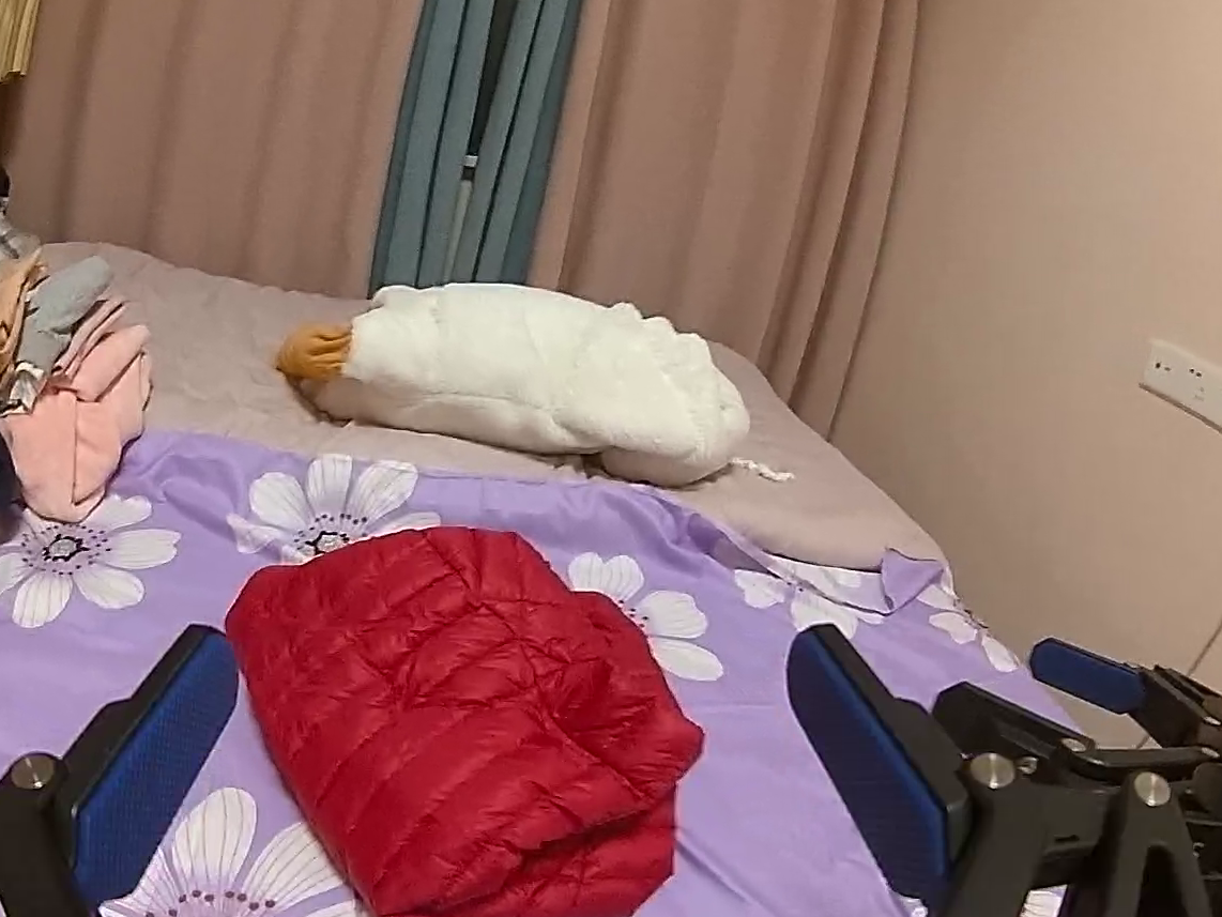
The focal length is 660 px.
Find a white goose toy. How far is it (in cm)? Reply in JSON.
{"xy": [548, 382], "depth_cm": 75.8}
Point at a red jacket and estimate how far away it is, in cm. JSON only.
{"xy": [458, 728], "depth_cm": 33.2}
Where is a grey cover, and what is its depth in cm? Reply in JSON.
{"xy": [215, 319], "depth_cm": 106.2}
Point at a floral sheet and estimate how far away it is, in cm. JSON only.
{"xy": [13, 705], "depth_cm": 34.2}
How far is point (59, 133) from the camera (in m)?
1.079
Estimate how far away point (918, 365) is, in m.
1.349
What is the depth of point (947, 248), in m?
1.253
